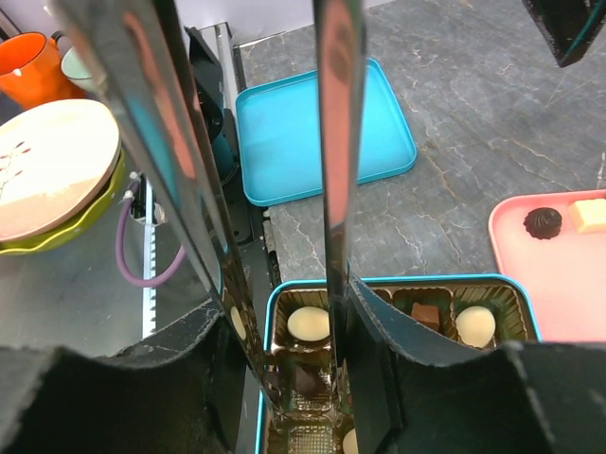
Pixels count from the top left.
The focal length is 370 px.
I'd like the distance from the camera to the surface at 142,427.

5.2 centimeters.

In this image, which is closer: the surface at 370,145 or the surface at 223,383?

The surface at 223,383.

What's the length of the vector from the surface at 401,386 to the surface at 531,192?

35.5 centimeters.

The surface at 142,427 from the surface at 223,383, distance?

4.0 centimeters.

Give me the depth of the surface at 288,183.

40.0 centimeters.

